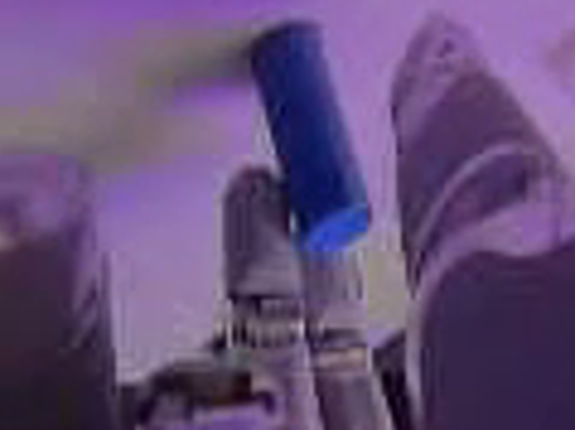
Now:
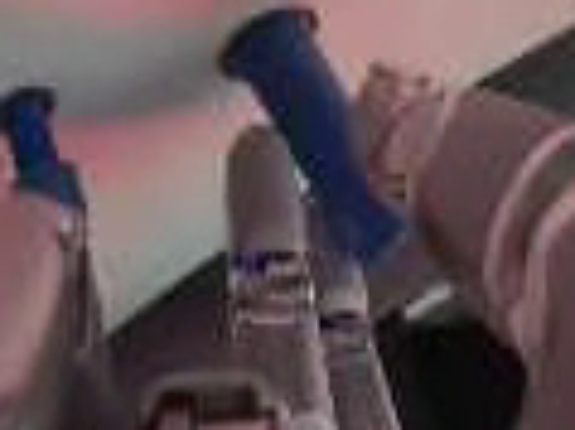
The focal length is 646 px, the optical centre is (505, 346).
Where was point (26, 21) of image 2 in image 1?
out of view
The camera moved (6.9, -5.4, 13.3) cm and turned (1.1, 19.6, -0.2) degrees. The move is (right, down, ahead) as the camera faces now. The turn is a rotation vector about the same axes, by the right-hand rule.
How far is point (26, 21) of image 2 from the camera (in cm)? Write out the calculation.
Match in image 1: out of view, so can't triangulate
Estimated depth ~ 7.7 cm
